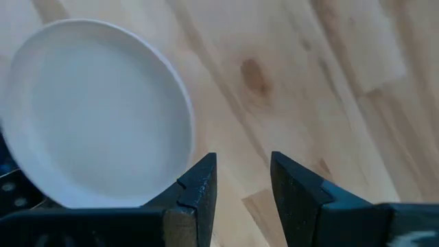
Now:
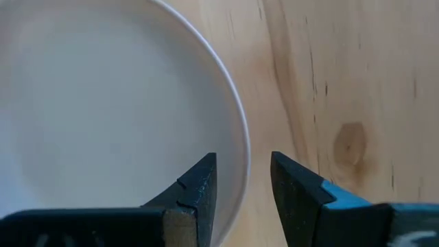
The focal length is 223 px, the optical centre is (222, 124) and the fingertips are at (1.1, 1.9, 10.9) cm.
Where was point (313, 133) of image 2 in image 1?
[227, 74]
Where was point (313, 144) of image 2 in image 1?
[230, 82]
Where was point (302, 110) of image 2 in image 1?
[215, 62]
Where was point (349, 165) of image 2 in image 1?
[257, 88]
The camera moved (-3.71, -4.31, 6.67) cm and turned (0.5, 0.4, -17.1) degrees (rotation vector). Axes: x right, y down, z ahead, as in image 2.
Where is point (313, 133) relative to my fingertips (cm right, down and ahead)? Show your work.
Match in image 1: (227, 74)
Lens distortion: small
Corrected for the turn = (227, 74) rotated by (-0.5, -0.4, 17.1) degrees = (240, 79)
Parallax in x = 240 - 313 = -73 px
Pixels from centre = 240 - 222 = 18 px
Depth = (focal length × move right - pixels from centre × move ahead) / parallax = (223 × (-3.71) - 18 × 6.67) / (-73) = (-827.33 - 120.06) / (-73) = -947.39 / (-73) = 13.0 cm
Right of the camera = (x - centre x) × depth / focal length = (313 - 222) × 13.0 / 223 = 5.3 cm
Down from the camera = (y - centre y) × depth / focal length = (133 - 124) × 13.0 / 223 = 0.5 cm
Offset = (right, down, depth) - fingertips = (5.3, 0.5, 13.0) - (1.1, 1.9, 10.9) = (4.2, -1.4, 2.1) cm
Would closing now pinch that exact spot? no
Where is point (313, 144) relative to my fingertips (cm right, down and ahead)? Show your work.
Match in image 1: (230, 82)
Lens distortion: small
Corrected for the turn = (230, 82) rotated by (-0.5, -0.4, 17.1) degrees = (240, 88)
Parallax in x = 240 - 313 = -73 px
Pixels from centre = 240 - 222 = 18 px
Depth = (focal length × move right - pixels from centre × move ahead) / parallax = (223 × (-3.71) - 18 × 6.67) / (-73) = (-827.33 - 120.06) / (-73) = -947.39 / (-73) = 13.0 cm
Right of the camera = (x - centre x) × depth / focal length = (313 - 222) × 13.0 / 223 = 5.3 cm
Down from the camera = (y - centre y) × depth / focal length = (144 - 124) × 13.0 / 223 = 1.2 cm
Offset = (right, down, depth) - fingertips = (5.3, 1.2, 13.0) - (1.1, 1.9, 10.9) = (4.2, -0.7, 2.1) cm
Would closing now pinch that exact spot? no
